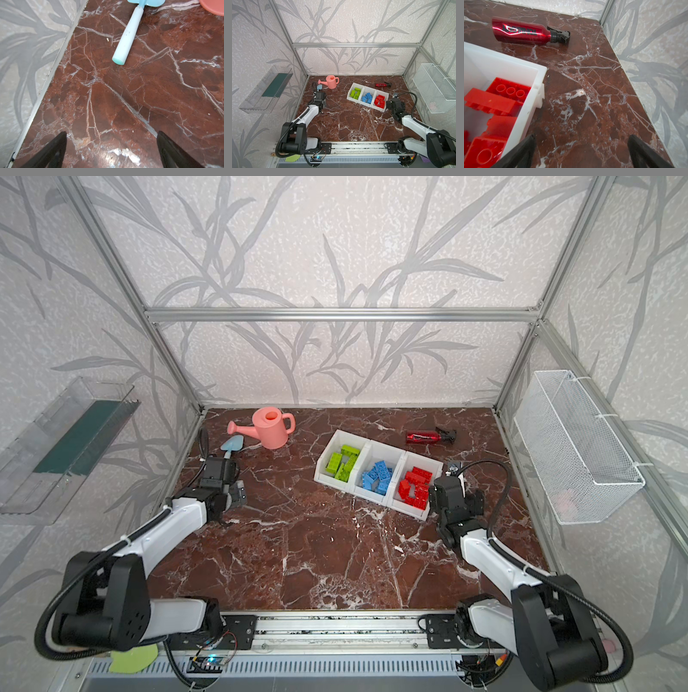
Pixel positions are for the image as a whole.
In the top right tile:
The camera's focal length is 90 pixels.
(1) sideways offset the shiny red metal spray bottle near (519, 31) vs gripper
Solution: It comes to 13.7 centimeters left.
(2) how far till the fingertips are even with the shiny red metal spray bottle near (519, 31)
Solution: That'd be 18.5 centimeters.
